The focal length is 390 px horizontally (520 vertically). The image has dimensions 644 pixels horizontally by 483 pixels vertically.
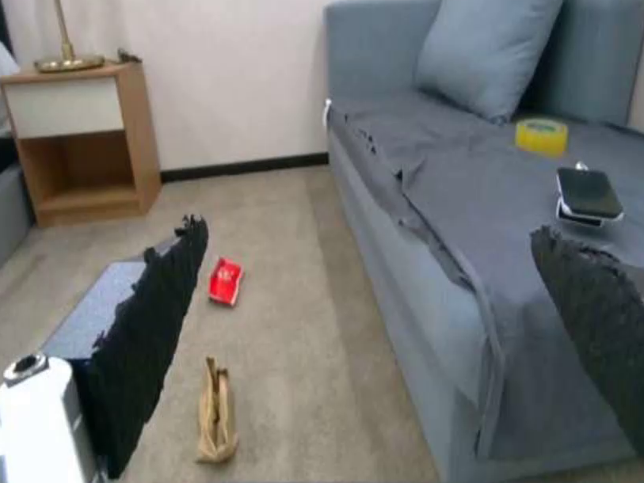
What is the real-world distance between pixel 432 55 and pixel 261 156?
88.2 cm

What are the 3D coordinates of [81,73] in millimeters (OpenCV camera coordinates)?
(-864, -456, 1405)

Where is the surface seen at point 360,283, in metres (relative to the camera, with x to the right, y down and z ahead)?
(0.115, 0.093, 1.155)

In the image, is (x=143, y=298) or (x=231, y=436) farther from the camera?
(x=231, y=436)

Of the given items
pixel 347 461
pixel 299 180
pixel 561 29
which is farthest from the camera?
pixel 299 180

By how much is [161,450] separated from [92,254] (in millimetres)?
829

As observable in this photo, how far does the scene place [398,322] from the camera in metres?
0.837

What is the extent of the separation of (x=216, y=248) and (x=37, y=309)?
0.521m

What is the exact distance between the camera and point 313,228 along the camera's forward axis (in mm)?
1444

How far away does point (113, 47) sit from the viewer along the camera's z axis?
1.693 meters

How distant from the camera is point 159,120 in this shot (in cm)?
180.6

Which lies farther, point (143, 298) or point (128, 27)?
point (128, 27)

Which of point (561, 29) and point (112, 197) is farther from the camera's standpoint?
point (112, 197)

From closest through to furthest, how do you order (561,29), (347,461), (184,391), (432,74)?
1. (347,461)
2. (184,391)
3. (561,29)
4. (432,74)

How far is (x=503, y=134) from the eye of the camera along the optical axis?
104.2 centimetres

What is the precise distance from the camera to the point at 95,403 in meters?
0.071

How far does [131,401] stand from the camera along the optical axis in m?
0.080

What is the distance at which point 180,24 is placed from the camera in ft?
5.572

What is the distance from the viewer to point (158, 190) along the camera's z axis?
178.5 centimetres

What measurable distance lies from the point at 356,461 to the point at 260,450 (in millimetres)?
185

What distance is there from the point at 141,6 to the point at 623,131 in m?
1.798

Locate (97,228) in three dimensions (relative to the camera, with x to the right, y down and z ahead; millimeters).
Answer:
(-878, -39, 1532)

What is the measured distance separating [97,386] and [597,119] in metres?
1.333
